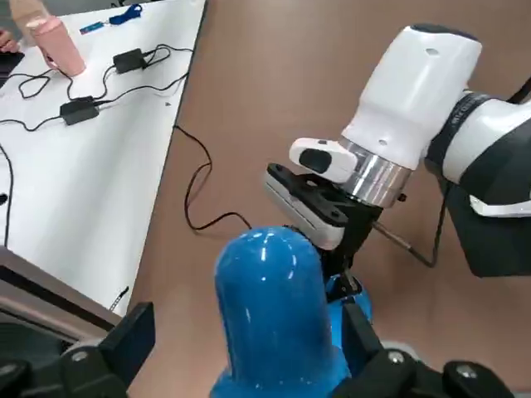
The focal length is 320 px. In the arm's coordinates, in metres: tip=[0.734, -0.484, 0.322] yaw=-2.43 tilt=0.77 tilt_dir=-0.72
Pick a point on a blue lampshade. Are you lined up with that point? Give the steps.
Blue lampshade: at (275, 307)
Where the gripper would land if lowered straight down: (250, 307)
Offset right in the image ≈ 0.013 m
Offset up in the image ≈ -0.003 m
Image right, in the arm's axes = (cos(yaw), sin(yaw)) = (cos(-2.43), sin(-2.43)) = (-0.757, -0.653)
Image up, in the arm's axes = (-sin(yaw), cos(yaw)) = (0.653, -0.757)
Move = offset right × image right + offset up × image up = 0.013 × (-0.757, -0.653) + (-0.003) × (0.653, -0.757) = (-0.012, -0.006) m
New position = tip + move = (0.734, -0.484) + (-0.012, -0.006) = (0.722, -0.490) m
Distance to move = √((-0.012)² + (-0.006)²) = 0.013 m
Lined up (within 0.02 m)? 0.013 < 0.02, so yes
